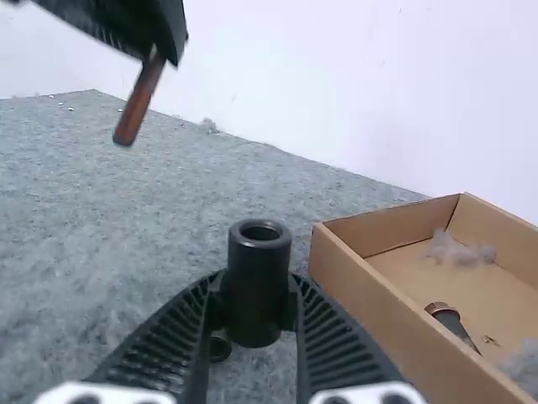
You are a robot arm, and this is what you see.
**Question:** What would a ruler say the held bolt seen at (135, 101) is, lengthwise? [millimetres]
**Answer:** 44mm

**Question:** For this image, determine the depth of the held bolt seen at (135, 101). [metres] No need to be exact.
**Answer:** 0.16m

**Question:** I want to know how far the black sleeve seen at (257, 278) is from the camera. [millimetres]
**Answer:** 110mm

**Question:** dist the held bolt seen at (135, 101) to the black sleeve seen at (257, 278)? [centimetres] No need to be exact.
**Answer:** 10cm

